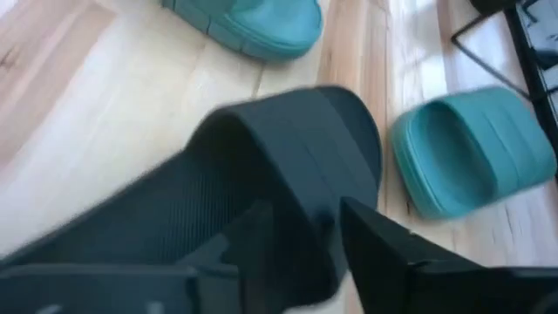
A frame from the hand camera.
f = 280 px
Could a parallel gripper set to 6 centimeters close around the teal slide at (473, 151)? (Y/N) N
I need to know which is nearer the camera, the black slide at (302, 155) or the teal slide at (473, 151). the black slide
